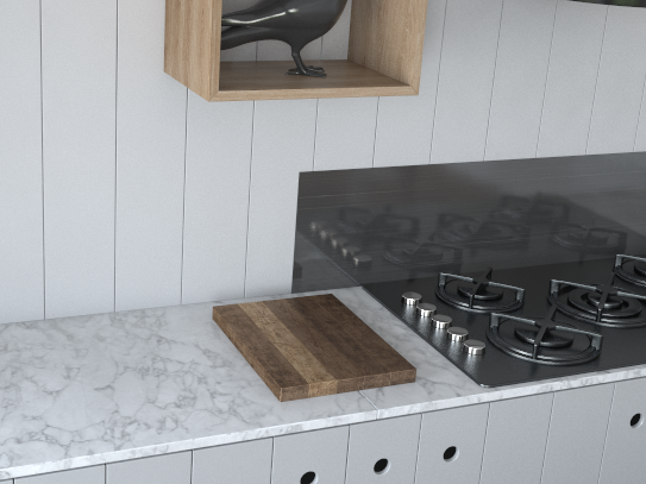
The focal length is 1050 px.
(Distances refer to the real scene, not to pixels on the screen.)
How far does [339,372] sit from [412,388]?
5.8 inches

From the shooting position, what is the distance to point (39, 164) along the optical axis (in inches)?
84.0

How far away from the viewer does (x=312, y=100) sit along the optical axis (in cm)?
234

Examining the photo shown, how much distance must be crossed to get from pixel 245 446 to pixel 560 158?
123cm

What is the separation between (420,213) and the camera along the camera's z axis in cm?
256

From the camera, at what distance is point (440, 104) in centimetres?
248

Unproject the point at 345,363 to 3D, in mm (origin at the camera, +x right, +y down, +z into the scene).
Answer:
(45, 240, 2090)

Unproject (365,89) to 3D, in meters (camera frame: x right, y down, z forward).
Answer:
(0.08, -0.30, 2.05)

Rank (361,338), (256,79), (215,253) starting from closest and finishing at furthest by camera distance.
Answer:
(256,79) → (361,338) → (215,253)

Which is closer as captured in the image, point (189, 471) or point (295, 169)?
point (189, 471)

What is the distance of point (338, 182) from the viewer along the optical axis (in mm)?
2437

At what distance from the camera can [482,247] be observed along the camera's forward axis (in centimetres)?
267

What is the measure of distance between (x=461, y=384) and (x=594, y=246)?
2.94 feet

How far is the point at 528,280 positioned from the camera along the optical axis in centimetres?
266

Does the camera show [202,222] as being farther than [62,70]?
Yes

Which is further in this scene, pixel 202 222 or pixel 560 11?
pixel 560 11

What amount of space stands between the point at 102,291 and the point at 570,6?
4.25 ft

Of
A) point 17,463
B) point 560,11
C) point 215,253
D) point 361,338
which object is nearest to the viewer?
point 17,463

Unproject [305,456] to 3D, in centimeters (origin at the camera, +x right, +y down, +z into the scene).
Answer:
(-3, 39, 194)

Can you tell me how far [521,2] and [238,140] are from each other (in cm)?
76

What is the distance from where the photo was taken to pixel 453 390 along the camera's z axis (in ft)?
6.81

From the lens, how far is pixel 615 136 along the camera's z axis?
2.74 m

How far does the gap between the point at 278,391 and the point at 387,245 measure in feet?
2.22
